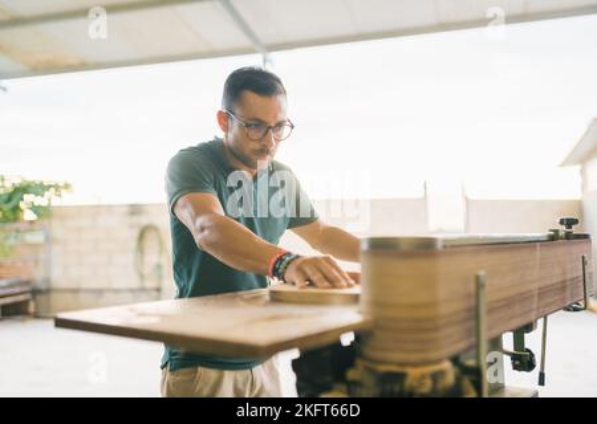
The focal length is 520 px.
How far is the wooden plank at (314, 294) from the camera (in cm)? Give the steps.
Endpoints: (268, 293), (360, 296)
Actual size ≈ 18.1 cm
Size in the image = √((360 − 268)² + (296 − 293)²) = 92 px
Depth = focal length × actual size ÷ size in the image = 520 × 18.1 ÷ 92 = 102.3 cm
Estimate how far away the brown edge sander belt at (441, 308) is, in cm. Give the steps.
Endpoints: (362, 301), (582, 299)
Actual size ≈ 32.4 cm
Size in the image = √((582 − 362)² + (301 − 299)²) = 220 px
Depth = focal length × actual size ÷ size in the image = 520 × 32.4 ÷ 220 = 76.6 cm
